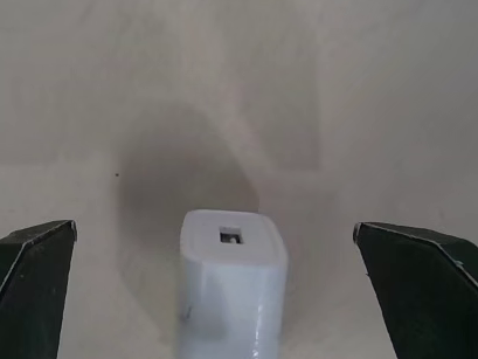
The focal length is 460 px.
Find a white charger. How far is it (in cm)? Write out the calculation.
Position in the image: (229, 318)
Edge pixels: (178, 329), (279, 334)
Size in pixels = √((279 − 178)² + (334 − 329)²) = 101 px
Physical size ≈ 2.1 cm
Depth = focal length × physical size ÷ size in pixels = 460 × 2.1 ÷ 101 = 9.6 cm
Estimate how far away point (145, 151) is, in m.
0.123
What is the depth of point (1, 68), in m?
0.121
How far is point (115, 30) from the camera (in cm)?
11.7
